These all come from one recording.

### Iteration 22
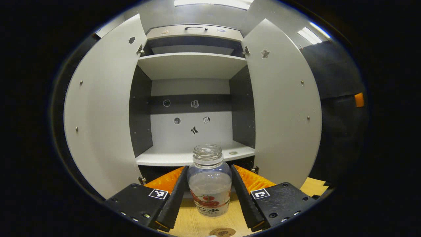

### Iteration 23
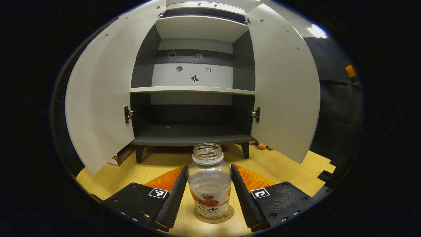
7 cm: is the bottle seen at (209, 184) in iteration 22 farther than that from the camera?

yes


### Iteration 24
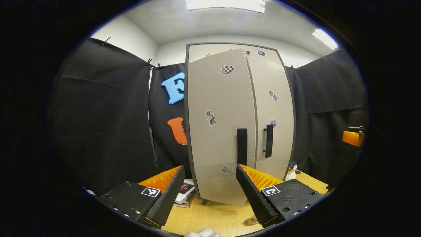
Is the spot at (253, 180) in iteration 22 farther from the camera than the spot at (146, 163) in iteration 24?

no

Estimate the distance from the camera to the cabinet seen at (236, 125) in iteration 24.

30.6 cm

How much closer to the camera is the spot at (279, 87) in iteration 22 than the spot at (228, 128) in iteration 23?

26.2 cm

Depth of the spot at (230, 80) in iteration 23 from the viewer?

56.8 cm

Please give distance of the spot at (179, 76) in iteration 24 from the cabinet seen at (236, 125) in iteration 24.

90.0 cm

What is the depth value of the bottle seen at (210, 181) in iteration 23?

10.3 cm

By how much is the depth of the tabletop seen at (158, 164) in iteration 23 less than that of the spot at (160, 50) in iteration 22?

5.6 cm

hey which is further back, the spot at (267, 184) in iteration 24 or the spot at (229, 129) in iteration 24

the spot at (229, 129) in iteration 24

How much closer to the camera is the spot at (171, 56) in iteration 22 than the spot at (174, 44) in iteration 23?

12.8 cm

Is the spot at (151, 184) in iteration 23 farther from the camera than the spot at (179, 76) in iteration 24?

no

